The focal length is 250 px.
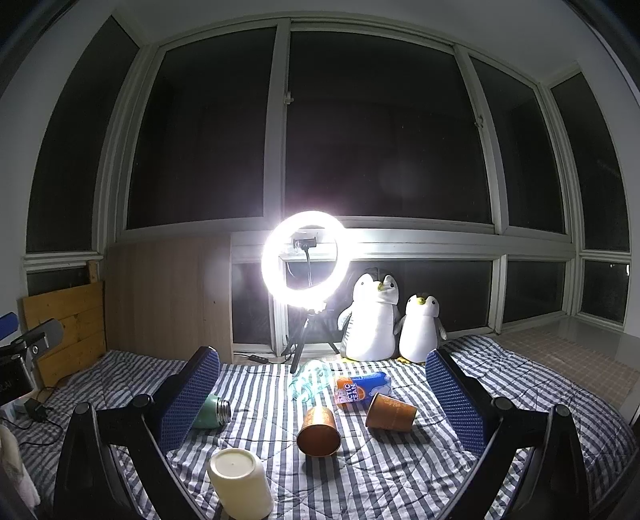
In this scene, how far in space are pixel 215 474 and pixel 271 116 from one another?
0.954m

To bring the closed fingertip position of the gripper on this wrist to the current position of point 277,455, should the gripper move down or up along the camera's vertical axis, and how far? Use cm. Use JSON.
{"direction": "down", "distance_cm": 27.0}

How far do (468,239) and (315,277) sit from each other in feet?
1.919

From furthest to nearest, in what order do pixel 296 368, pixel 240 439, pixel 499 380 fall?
pixel 296 368
pixel 499 380
pixel 240 439

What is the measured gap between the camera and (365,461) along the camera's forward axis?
1.057 feet

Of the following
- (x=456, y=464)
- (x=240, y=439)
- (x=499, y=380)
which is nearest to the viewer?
(x=456, y=464)

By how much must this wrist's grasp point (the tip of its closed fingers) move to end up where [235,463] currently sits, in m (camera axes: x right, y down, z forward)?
(-0.105, 0.193, 0.097)

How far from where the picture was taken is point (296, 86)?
2.447ft

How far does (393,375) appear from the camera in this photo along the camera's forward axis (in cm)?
61.4

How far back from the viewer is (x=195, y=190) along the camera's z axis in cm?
75.2

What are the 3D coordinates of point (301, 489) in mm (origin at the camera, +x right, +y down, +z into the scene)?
(-29, 312, 263)

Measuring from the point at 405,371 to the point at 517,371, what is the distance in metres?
0.326

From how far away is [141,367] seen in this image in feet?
1.898

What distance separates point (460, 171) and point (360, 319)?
723 mm

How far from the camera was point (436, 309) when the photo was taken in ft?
2.227

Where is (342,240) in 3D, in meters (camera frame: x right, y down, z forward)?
(0.059, -0.101, 0.680)

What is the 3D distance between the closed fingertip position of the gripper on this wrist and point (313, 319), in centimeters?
62.6

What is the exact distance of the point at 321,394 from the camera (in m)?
0.545

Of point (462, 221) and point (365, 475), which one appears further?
point (462, 221)

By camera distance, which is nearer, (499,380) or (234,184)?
(499,380)

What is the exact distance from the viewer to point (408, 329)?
2.290 ft

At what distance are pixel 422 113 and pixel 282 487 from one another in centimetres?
121.8

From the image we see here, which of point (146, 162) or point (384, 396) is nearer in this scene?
point (384, 396)

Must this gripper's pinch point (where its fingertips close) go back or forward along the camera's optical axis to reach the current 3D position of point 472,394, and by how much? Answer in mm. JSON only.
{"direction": "back", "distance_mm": 58}

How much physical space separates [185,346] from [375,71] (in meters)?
1.282

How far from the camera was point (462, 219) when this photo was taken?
2.788 feet

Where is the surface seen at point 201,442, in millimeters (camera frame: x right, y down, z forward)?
(-222, 307, 343)
